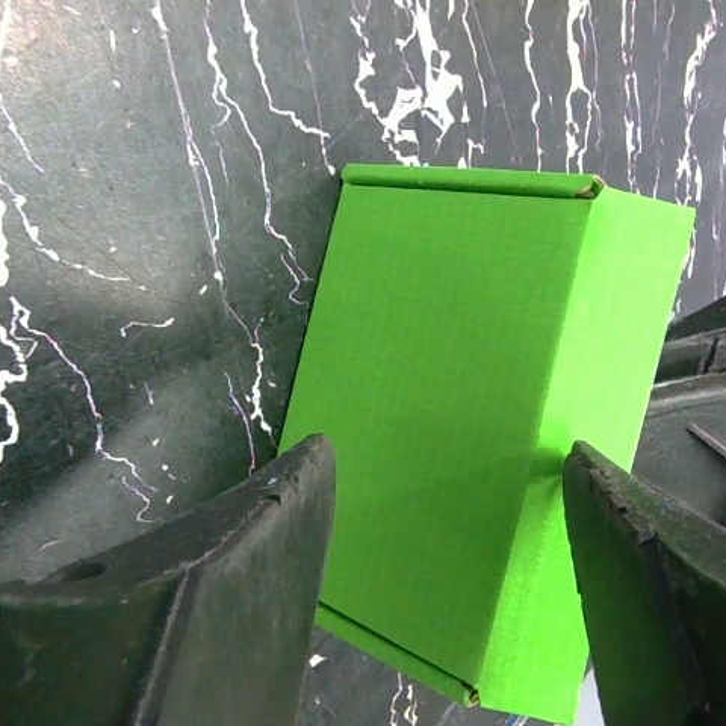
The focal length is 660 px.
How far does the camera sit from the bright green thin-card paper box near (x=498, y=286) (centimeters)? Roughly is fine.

Somewhere near 16 cm.

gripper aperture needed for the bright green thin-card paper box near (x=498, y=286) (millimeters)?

96 mm, roughly.

